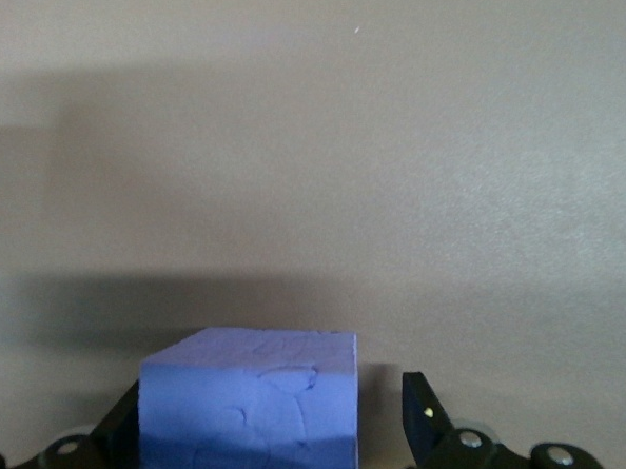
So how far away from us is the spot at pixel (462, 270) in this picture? That's 0.165m.
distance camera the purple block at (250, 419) Somewhere near 0.103m.
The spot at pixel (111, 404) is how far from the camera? 0.177m, roughly.
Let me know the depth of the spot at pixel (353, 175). Close to 0.171m.
